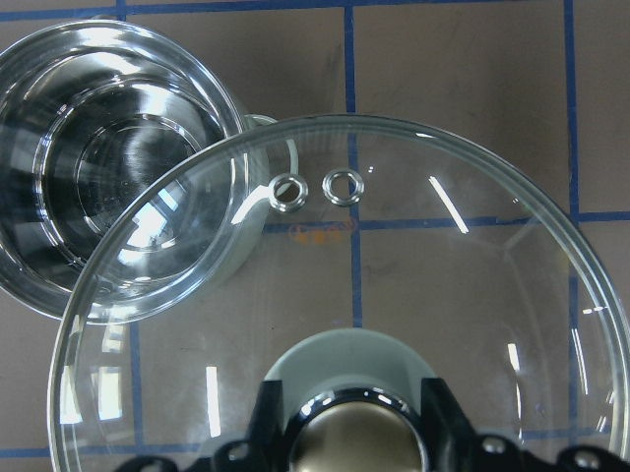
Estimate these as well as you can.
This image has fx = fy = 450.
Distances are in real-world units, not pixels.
Let me check the distance from the point at <322, 456> to the point at <92, 352>.

0.119 m

Tell me the distance from the viewpoint to the point at <601, 104>.

0.484 m

depth from camera for the point at <322, 456>

0.126 m

what's the real distance the point at <283, 109> to the point at <246, 88>

0.045 m

Is the point at <385, 419> more distant from the camera than 0.05 m? (yes/no)

yes

When you look at this photo, can you tell me which of the two, the point at <609, 29> or the point at <92, 352>, is positioned farther away from the camera that took it?

the point at <609, 29>

What is the direct line distance between the point at <385, 419> and the point at <609, 29>?

0.531 m

Estimate depth: the point at <283, 109>.

0.485 m

